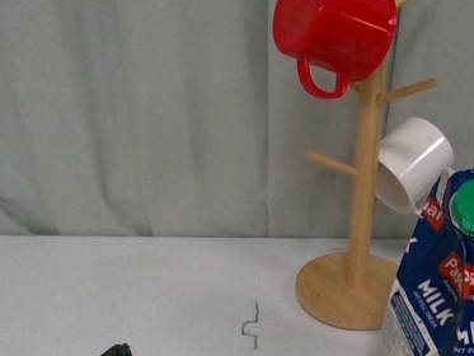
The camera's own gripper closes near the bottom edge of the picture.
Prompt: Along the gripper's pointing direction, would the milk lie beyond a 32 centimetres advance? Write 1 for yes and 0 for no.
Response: 0

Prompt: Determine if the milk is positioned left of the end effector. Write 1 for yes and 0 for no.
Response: 0

